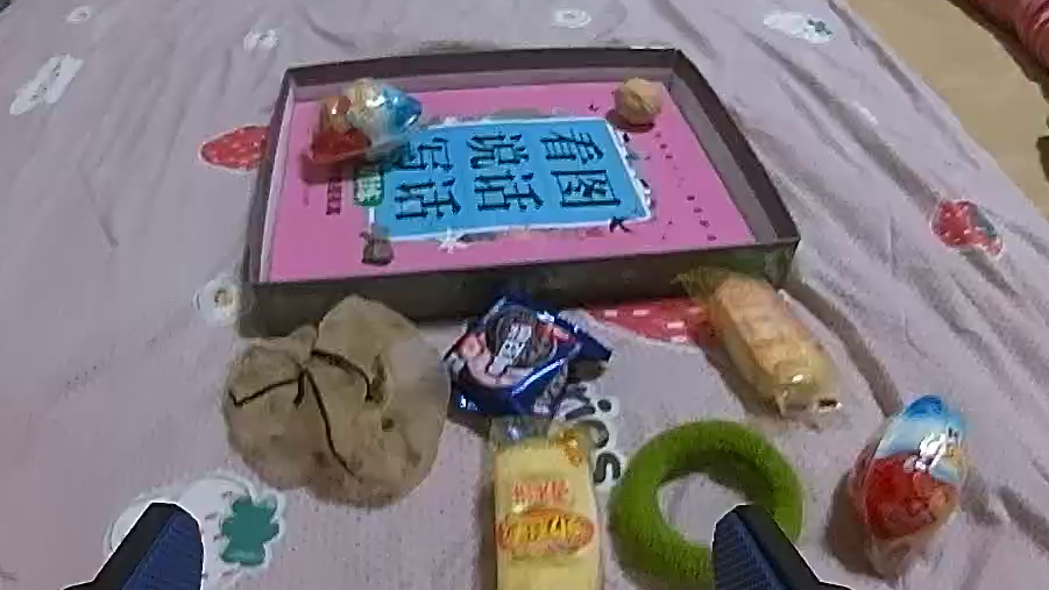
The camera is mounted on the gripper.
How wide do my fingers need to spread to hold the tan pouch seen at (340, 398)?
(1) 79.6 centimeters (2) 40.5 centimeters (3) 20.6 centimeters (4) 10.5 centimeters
4
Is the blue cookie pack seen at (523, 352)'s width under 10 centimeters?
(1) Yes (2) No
1
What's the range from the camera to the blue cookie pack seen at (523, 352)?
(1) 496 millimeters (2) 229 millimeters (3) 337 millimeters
3
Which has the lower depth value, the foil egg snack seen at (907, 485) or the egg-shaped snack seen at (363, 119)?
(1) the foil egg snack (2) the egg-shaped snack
1
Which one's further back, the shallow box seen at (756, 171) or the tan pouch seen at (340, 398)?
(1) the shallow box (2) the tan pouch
1
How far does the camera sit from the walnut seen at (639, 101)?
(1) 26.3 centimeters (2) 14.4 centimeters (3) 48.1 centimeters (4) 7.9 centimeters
3
